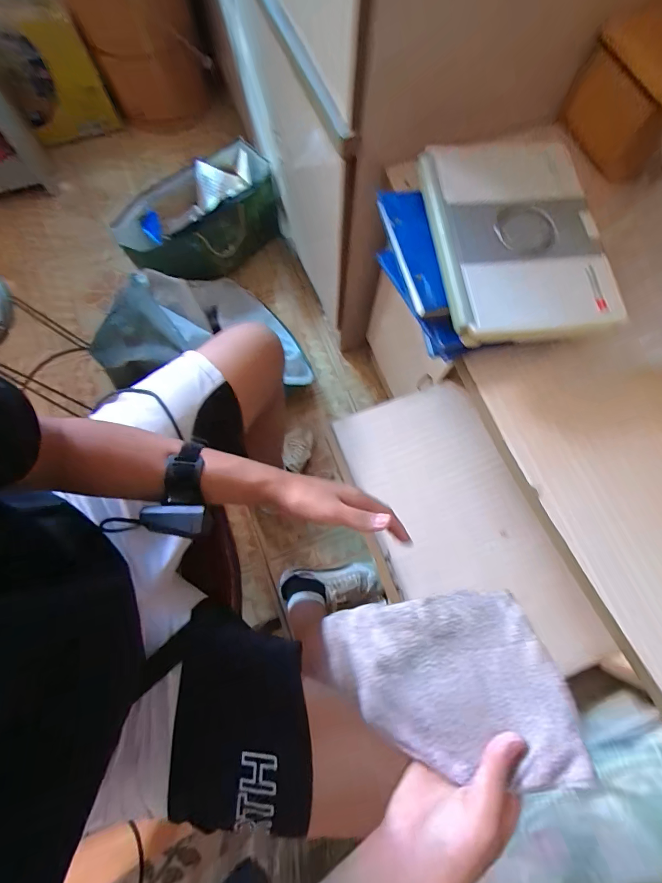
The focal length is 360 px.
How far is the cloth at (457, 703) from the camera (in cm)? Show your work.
Edges: (330, 681), (566, 682)
Actual size ≈ 20.7 cm
Size in the image = sqrt((566 - 330)^2 + (682 - 681)^2) = 236 px
Depth = focal length * actual size / size in the image = 360 * 20.7 / 236 = 31.6 cm
